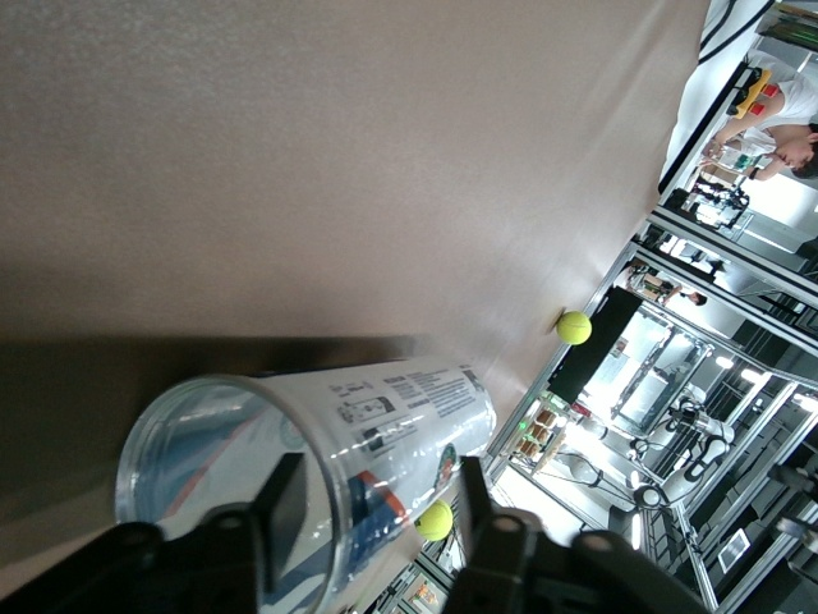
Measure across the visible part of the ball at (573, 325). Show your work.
True span ≈ 6.7 cm
Edge pixels: (573, 311), (573, 344)
Apparent span = 344 - 311 = 33 px
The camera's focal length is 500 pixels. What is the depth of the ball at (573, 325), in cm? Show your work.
Depth = focal length · true span / apparent span = 500 · 6.7 / 33 = 101.5 cm
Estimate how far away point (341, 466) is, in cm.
13.5
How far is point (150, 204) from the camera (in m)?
0.108
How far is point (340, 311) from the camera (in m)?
0.211
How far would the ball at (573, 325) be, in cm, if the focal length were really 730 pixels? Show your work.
Depth = focal length · true span / apparent span = 730 · 6.7 / 33 = 148.2 cm
